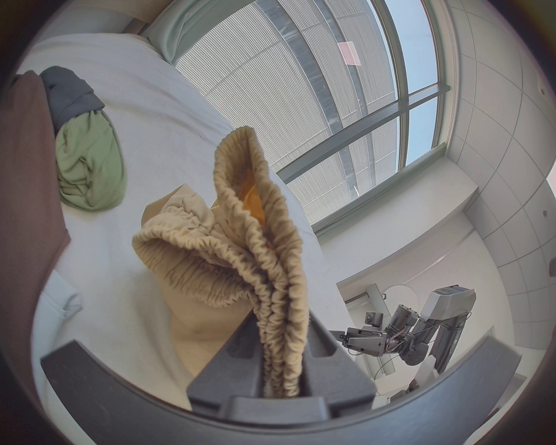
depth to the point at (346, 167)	1.61 meters
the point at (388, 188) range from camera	1.77 meters
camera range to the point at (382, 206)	1.85 meters
